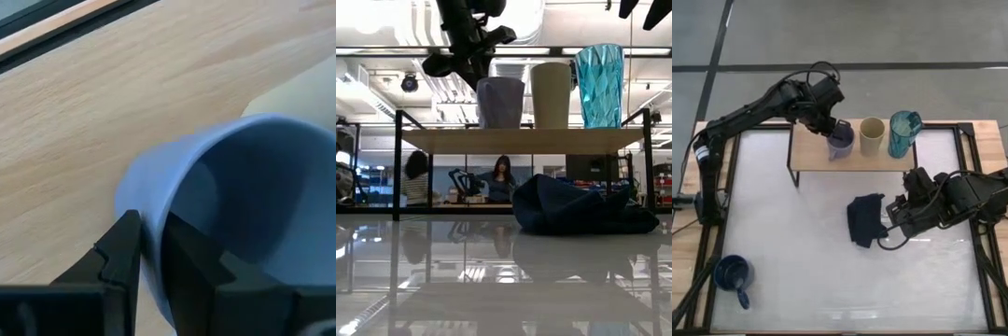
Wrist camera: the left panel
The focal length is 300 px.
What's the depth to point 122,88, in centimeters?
~19.6 centimeters
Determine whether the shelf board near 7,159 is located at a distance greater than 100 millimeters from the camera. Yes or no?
yes
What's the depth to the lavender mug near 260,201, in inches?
~6.2 inches
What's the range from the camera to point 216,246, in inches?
~3.1 inches
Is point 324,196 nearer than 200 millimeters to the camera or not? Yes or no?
yes
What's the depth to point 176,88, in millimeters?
~207 millimeters
